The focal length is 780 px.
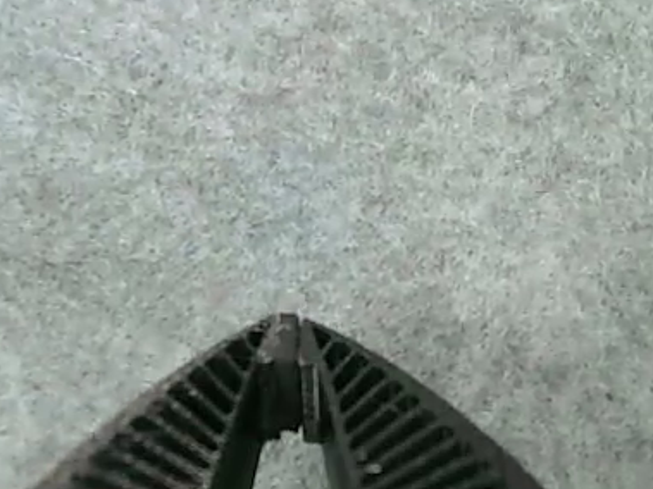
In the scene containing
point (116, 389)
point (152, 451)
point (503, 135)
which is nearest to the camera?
point (152, 451)

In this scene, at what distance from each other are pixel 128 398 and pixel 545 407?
83 mm

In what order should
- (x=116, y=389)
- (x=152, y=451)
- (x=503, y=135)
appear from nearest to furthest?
(x=152, y=451) → (x=116, y=389) → (x=503, y=135)

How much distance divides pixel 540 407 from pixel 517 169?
0.05 metres

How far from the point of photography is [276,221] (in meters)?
0.16

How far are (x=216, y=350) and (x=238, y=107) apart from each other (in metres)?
0.07

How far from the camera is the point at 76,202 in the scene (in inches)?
6.28

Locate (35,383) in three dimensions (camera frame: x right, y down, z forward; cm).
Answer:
(-5.5, 2.6, 15.1)

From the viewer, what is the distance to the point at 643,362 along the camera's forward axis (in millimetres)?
166

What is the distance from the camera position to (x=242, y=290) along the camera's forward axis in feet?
0.52

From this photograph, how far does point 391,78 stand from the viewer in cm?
17.4

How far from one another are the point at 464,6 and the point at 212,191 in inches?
2.87

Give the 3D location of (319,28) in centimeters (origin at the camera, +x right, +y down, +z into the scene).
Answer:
(-0.2, -4.9, 17.4)

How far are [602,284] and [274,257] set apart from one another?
0.07 meters

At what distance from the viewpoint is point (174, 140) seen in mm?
165

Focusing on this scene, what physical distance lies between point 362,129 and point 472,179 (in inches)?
1.04

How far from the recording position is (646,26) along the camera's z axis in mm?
184

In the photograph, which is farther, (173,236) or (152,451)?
(173,236)

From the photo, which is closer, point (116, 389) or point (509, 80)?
point (116, 389)

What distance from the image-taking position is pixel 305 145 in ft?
0.55

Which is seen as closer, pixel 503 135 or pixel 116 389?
pixel 116 389

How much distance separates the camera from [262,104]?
169 mm

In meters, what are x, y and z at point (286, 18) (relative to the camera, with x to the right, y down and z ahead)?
(-0.009, -0.051, 0.174)
